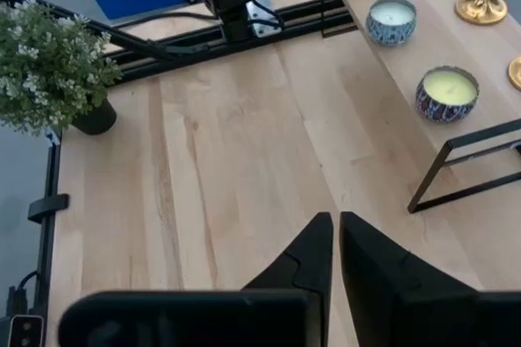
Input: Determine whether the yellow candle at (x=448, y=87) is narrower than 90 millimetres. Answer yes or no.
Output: Yes.
